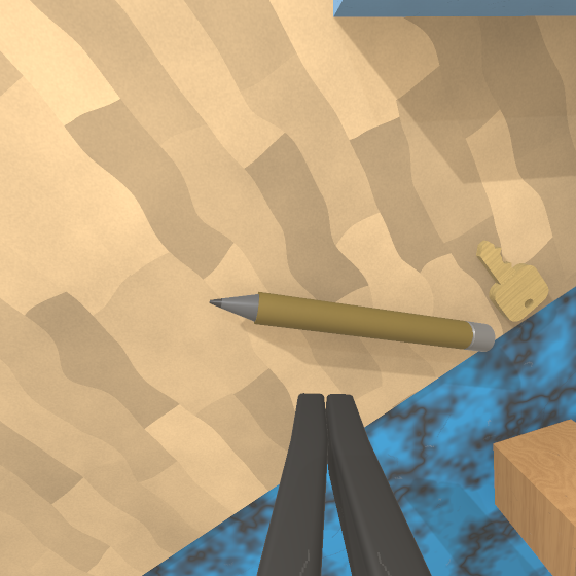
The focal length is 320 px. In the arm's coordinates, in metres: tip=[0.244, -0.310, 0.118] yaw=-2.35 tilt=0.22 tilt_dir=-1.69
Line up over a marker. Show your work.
Marker: pixel (359, 321)
Spot straight below the gripper: (306, 367)
Offset right in the picture ≈ 0.016 m
Offset up in the picture ≈ 0.023 m
Picture right, in the arm's axes = (cos(yaw), sin(yaw)) = (cos(-2.35), sin(-2.35)) = (-0.703, -0.711)
Picture up, in the arm's axes = (-sin(yaw), cos(yaw)) = (0.711, -0.703)
Move = offset right × picture right + offset up × picture up = 0.016 × (-0.703, -0.711) + 0.023 × (0.711, -0.703) = (0.005, -0.028) m
New position = tip + move = (0.244, -0.310) + (0.005, -0.028) = (0.249, -0.338) m
Length of the move = √(0.005² + (-0.028)²) = 0.028 m
Lined up already (within 0.02 m)? 0.028 ≥ 0.02, so no
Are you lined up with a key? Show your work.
Key: pixel (511, 284)
Spot straight below the gripper: (306, 367)
Offset right in the picture ≈ 0.082 m
Offset up in the picture ≈ 0.033 m
Picture right, in the arm's axes = (cos(yaw), sin(yaw)) = (cos(-2.35), sin(-2.35)) = (-0.703, -0.711)
Picture up, in the arm's axes = (-sin(yaw), cos(yaw)) = (0.711, -0.703)
Move = offset right × picture right + offset up × picture up = 0.082 × (-0.703, -0.711) + 0.033 × (0.711, -0.703) = (-0.034, -0.082) m
New position = tip + move = (0.244, -0.310) + (-0.034, -0.082) = (0.210, -0.392) m
Length of the move = √((-0.034)² + (-0.082)²) = 0.089 m
Lined up (within 0.02 m)? 0.089 ≥ 0.02, so no
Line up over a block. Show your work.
Block: pixel (541, 492)
Spot straight below the gripper: (306, 367)
Offset right in the picture ≈ 0.097 m
Offset up in the picture ≈ -0.052 m
Picture right, in the arm's axes = (cos(yaw), sin(yaw)) = (cos(-2.35), sin(-2.35)) = (-0.703, -0.711)
Picture up, in the arm's axes = (-sin(yaw), cos(yaw)) = (0.711, -0.703)
Move = offset right × picture right + offset up × picture up = 0.097 × (-0.703, -0.711) + (-0.052) × (0.711, -0.703) = (-0.105, -0.032) m
New position = tip + move = (0.244, -0.310) + (-0.105, -0.032) = (0.139, -0.342) m
Length of the move = √((-0.105)² + (-0.032)²) = 0.110 m
Lined up already (within 0.02 m)? 0.110 ≥ 0.02, so no
